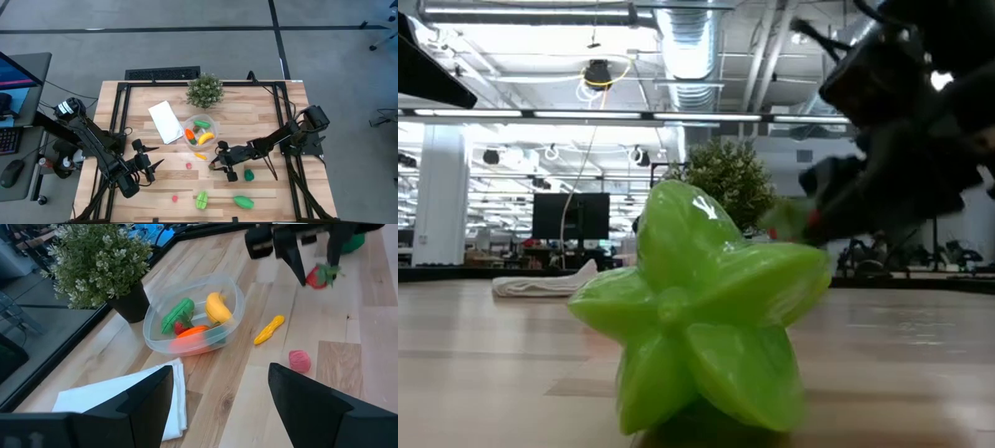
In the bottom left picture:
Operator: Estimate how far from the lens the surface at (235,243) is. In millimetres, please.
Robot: Around 592 millimetres.
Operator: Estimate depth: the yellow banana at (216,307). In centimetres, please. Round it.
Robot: Close to 34 centimetres.
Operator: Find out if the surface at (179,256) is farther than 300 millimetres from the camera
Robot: Yes
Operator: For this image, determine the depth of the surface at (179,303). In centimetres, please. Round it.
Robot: It's 40 centimetres away.
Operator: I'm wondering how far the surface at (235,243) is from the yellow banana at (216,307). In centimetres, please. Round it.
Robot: It comes to 34 centimetres.
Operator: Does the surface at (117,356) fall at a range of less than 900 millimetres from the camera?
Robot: Yes
